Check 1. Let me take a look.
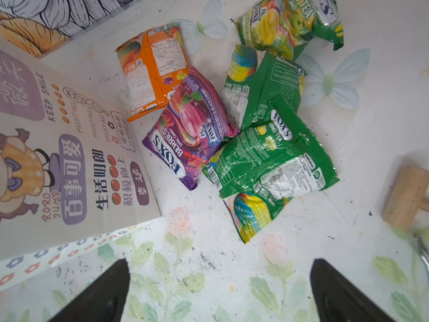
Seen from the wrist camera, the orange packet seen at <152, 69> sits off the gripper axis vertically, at 7 cm up.
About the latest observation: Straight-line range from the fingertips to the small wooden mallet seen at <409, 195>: 27 cm.
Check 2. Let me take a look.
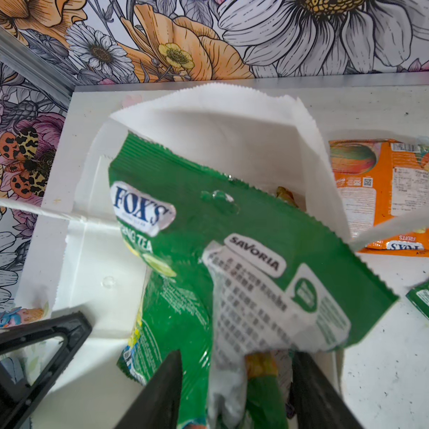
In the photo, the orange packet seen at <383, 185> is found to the right of the gripper.
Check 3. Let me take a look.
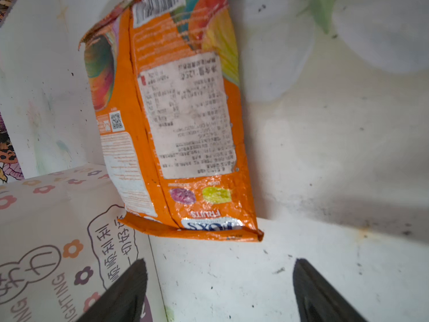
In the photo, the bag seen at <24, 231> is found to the left of the gripper.
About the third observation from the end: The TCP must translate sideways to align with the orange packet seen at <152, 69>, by 11 cm to the left.
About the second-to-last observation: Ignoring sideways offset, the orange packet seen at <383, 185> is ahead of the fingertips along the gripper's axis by 23 cm.
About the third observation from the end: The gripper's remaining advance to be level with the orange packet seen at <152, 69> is 30 cm.
